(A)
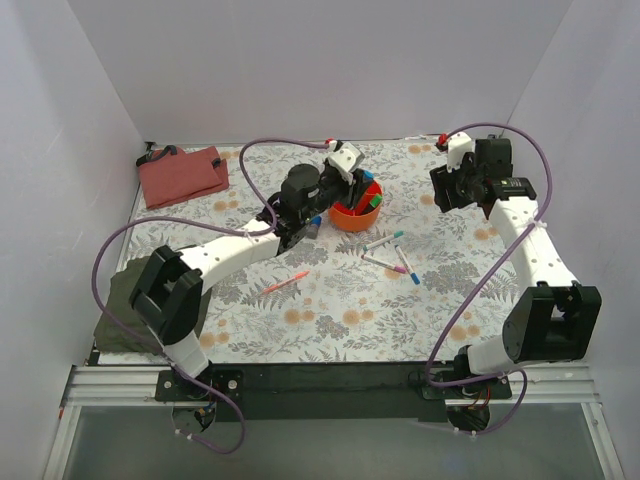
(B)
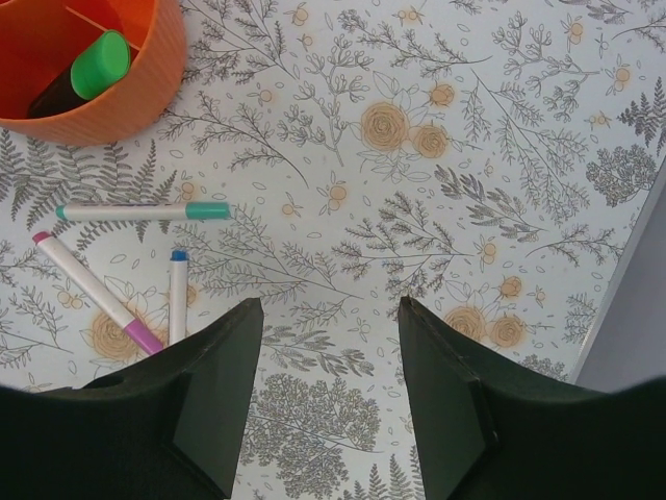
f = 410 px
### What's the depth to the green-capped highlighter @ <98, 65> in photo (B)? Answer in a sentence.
The camera depth at the green-capped highlighter @ <98, 65> in photo (B) is 20.5 centimetres.

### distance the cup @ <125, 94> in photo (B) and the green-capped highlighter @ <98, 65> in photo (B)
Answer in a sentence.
The actual distance between the cup @ <125, 94> in photo (B) and the green-capped highlighter @ <98, 65> in photo (B) is close to 2.3 centimetres.

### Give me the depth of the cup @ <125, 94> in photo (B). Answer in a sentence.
The z-distance from the camera to the cup @ <125, 94> in photo (B) is 22.7 centimetres.

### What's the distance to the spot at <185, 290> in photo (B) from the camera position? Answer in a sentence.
In camera coordinates, the spot at <185, 290> in photo (B) has a depth of 31.5 centimetres.

